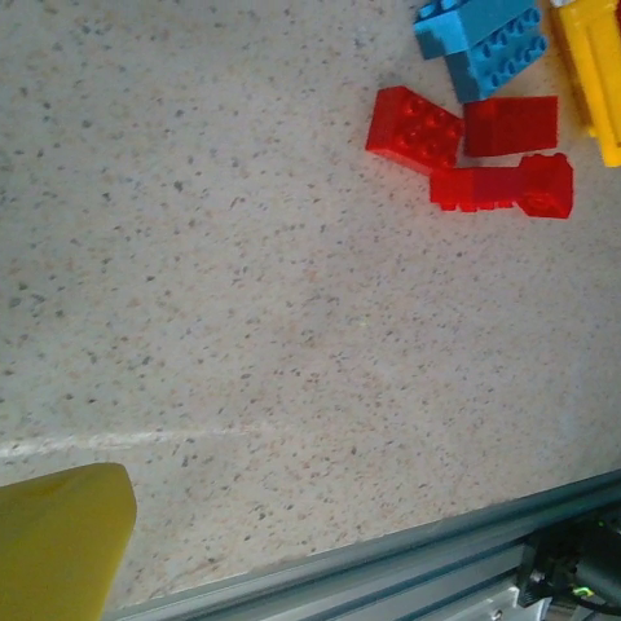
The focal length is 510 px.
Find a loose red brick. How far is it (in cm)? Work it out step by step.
Location: (471, 149)
Edge pixels: (510, 97), (511, 152)
Size in pixels = sqrt((511 - 510)^2 + (152 - 97)^2) = 55 px
Real size ≈ 3.1 cm
Distance from the camera = focal length * real size / size in pixels = 510 * 3.1 / 55 = 28.7 cm
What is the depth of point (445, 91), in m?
0.287
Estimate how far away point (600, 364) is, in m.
0.471
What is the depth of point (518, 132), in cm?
30.0
